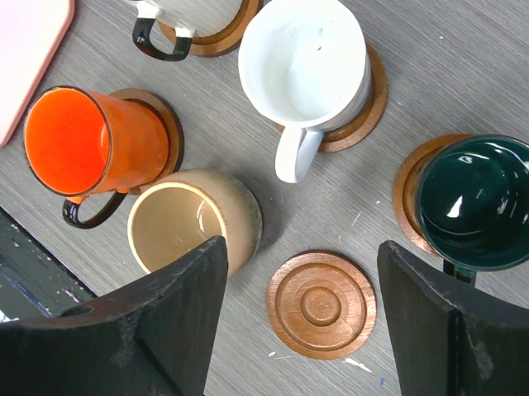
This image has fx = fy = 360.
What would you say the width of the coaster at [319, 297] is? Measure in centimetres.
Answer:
around 10.8 cm
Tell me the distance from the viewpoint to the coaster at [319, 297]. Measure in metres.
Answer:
around 0.351 m
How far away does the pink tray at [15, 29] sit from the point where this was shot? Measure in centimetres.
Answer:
around 39.0 cm
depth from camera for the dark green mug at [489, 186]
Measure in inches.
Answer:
around 11.8 in
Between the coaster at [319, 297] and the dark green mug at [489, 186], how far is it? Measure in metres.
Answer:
around 0.185 m
